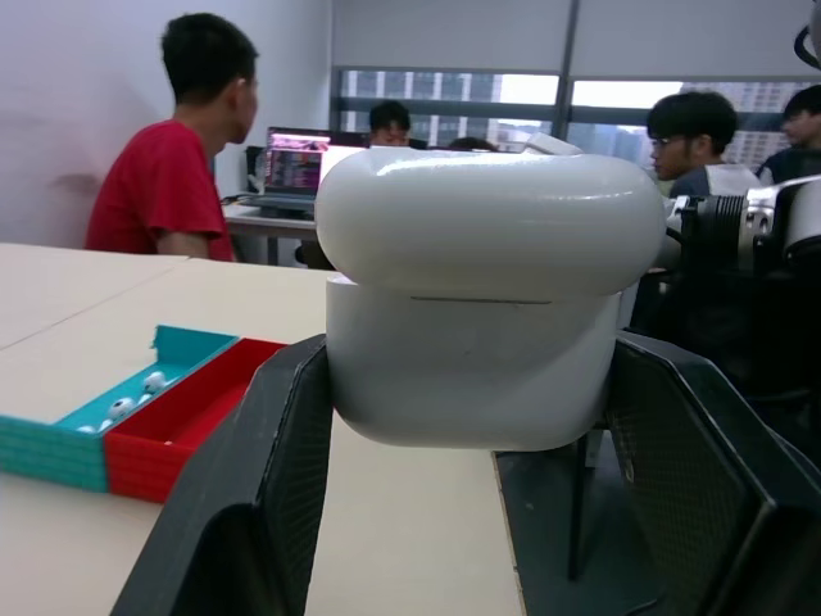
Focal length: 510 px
Q1. How far should the jaws open to grab the white case?
A1. 5.0 cm

Q2. How far does the camera sit from the white case?
A2. 8.3 cm

